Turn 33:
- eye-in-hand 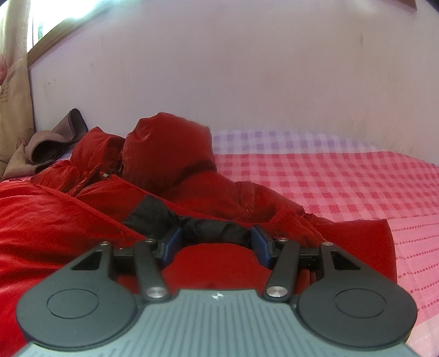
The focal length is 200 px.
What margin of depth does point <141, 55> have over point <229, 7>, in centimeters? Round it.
Approx. 9cm.
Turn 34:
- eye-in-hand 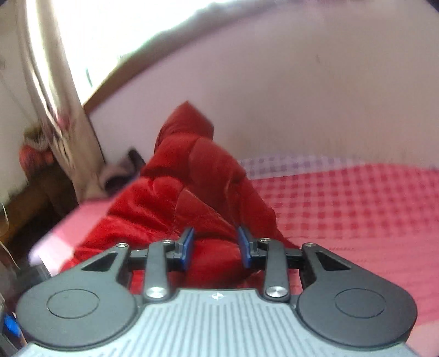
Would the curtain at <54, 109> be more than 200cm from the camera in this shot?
No.
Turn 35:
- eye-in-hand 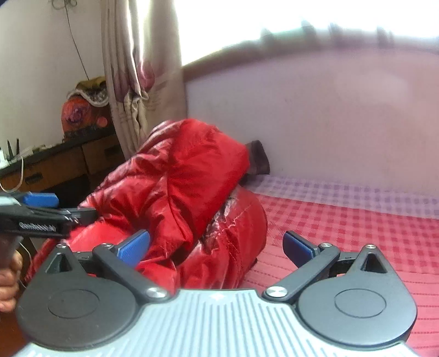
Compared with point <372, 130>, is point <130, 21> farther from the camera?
Yes.
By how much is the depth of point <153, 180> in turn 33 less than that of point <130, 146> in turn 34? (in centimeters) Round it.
57cm.
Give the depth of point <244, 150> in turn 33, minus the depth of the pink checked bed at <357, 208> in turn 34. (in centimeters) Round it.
9cm.
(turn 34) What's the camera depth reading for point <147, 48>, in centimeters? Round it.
Approx. 47cm.
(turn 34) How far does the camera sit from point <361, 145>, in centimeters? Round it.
Approx. 31cm.
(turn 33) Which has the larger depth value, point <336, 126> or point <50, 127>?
Point <50, 127>.
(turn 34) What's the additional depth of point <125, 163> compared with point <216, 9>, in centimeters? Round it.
Approx. 46cm.
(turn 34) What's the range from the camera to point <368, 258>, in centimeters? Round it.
Approx. 18cm.
